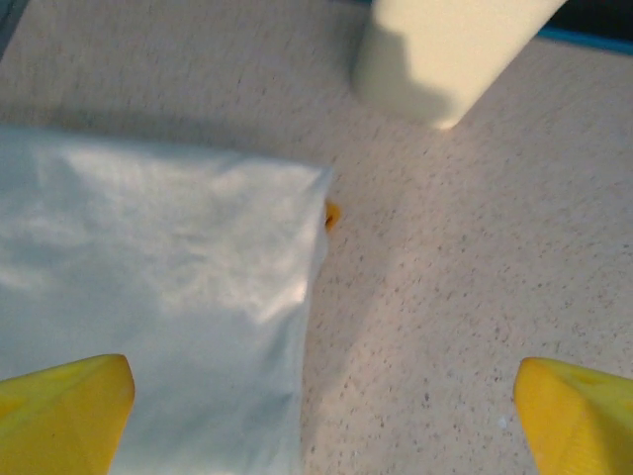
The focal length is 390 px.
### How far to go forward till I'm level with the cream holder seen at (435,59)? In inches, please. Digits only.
10.8

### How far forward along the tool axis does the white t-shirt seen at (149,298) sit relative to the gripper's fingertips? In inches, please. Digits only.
4.1

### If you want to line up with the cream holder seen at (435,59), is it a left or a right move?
right

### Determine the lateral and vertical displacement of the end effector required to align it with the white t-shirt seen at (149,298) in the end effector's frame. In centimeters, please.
left 9.6, then down 5.4

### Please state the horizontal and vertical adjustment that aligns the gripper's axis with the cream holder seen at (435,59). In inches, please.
right 3.5, then up 2.4

